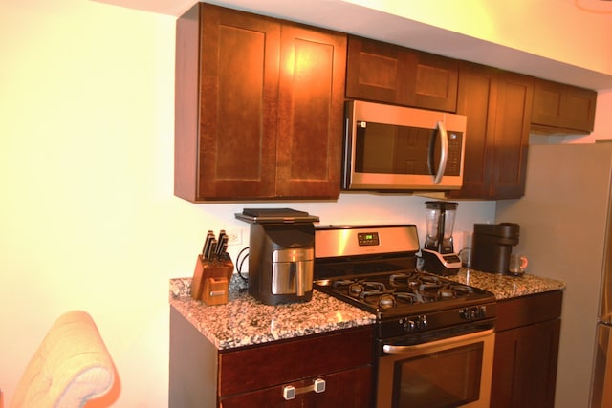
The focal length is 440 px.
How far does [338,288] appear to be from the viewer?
2.21 metres

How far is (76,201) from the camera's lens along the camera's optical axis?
1854mm

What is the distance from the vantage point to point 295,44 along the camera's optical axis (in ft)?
6.28

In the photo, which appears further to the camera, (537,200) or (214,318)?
(537,200)

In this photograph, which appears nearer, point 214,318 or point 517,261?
point 214,318

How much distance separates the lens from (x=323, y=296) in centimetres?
209

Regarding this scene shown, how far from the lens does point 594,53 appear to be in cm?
255

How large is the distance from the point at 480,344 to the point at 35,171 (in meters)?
2.13

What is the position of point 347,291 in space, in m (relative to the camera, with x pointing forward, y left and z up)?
(2.15, -0.20, -0.43)

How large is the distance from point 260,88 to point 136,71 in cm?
56

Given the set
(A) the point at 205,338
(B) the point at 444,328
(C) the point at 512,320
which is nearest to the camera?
(A) the point at 205,338

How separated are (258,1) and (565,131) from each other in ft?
7.66

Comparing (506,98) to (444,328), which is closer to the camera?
(444,328)

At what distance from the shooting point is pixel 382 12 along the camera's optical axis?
1.78 meters

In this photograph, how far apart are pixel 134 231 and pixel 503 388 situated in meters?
2.09

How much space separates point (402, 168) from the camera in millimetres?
2232

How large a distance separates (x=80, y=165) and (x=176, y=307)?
73cm

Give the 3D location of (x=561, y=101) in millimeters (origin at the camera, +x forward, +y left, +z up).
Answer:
(2859, -1658, 663)

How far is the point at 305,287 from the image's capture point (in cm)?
193

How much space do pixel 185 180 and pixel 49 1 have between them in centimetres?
87

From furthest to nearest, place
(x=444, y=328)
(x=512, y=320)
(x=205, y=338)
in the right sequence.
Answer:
(x=512, y=320) → (x=444, y=328) → (x=205, y=338)

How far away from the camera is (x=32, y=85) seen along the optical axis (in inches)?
68.6

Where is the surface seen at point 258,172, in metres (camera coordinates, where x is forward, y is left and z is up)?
(1.88, 0.20, 0.13)
